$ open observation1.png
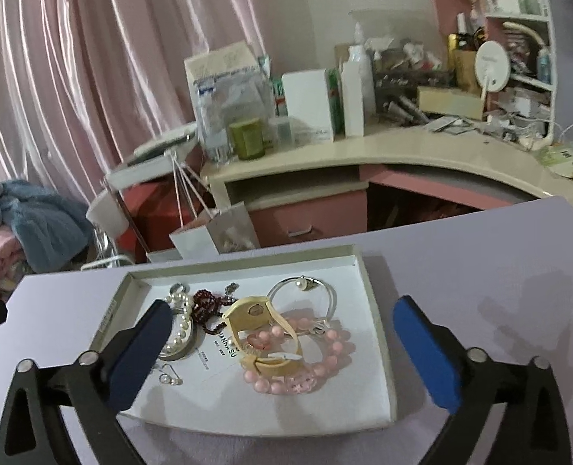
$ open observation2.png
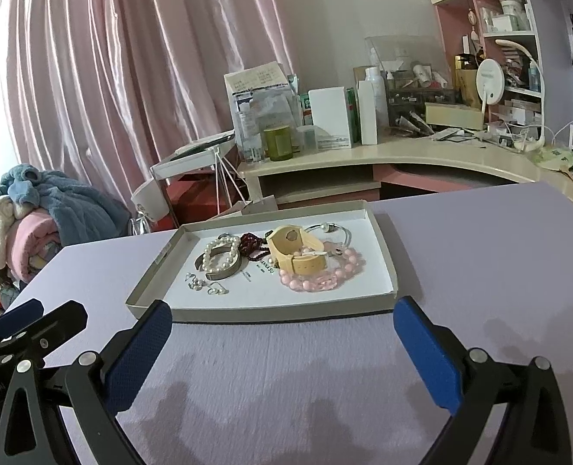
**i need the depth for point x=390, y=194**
About 76.7 cm.

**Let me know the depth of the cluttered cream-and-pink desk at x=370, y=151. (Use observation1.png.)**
Estimated at 58.2 cm.

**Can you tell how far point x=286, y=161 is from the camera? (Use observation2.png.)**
Estimated at 74.3 cm.

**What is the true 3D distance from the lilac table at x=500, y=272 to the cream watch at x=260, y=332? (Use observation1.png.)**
roughly 27.3 cm

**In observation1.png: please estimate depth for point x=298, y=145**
The camera is 67.3 cm from point x=298, y=145.

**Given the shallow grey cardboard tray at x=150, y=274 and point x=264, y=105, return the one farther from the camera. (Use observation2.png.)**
Point x=264, y=105 is further away.

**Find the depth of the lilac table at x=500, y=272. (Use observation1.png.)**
23.1 cm or so.

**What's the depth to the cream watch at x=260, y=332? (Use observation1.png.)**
The camera is 23.3 cm from the cream watch at x=260, y=332.

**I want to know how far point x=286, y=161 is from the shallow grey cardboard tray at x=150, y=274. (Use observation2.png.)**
Somewhere around 52.6 cm.

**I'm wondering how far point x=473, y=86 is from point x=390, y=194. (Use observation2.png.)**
About 58.1 cm apart.

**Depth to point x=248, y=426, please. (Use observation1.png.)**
That's 17.3 cm.

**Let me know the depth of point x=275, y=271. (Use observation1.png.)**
It's about 30.3 cm away.

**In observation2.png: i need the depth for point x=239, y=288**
About 30.6 cm from the camera.

